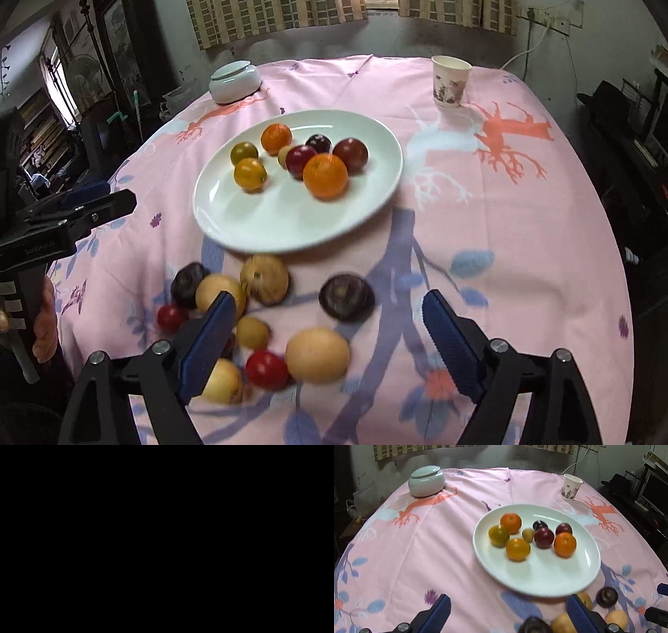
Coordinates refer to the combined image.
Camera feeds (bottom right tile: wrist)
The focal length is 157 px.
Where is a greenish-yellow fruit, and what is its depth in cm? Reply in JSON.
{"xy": [498, 535], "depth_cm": 28.2}
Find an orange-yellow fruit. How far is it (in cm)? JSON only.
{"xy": [518, 549], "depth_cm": 26.7}
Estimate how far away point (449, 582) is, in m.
0.244
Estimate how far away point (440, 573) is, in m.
0.254
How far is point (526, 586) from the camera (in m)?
0.244
